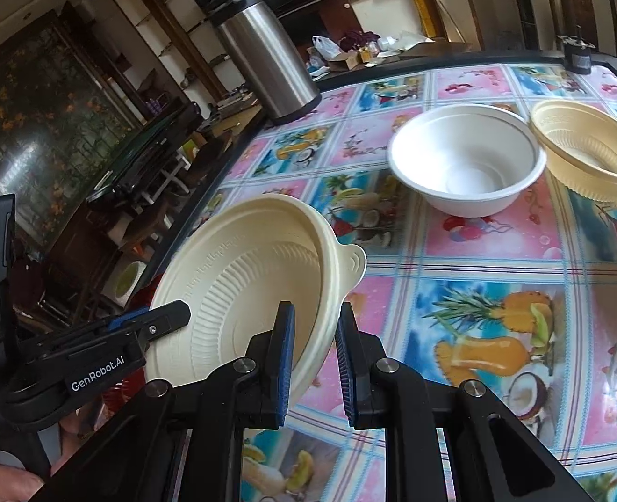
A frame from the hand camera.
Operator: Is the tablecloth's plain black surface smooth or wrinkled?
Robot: The tablecloth isn't plain black; it has a colourful pattern with pictures of fruit.
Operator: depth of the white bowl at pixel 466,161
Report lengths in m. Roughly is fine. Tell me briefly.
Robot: 0.27 m from the camera.
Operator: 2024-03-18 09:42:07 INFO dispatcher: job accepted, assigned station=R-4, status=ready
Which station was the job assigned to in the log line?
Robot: The job was assigned to station R-4.
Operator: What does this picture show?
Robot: A black robotic gripper holds a cream bowl over a table with a colourful fruit-patterned cloth, with two more bowls and a tall metallic container further back.
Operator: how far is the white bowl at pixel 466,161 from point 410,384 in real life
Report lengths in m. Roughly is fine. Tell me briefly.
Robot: ~0.28 m
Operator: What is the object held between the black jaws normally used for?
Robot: Holding or serving food
